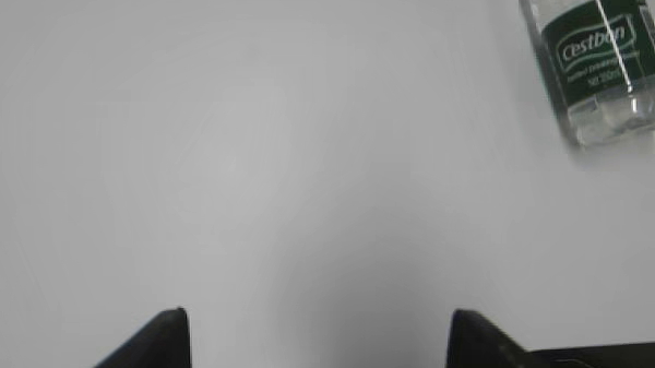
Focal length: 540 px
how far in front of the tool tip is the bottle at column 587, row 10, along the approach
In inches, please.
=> Roughly 9 in ahead of the tips.
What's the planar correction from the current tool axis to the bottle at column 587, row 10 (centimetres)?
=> It's 16 cm to the right and 7 cm up in the gripper's frame.
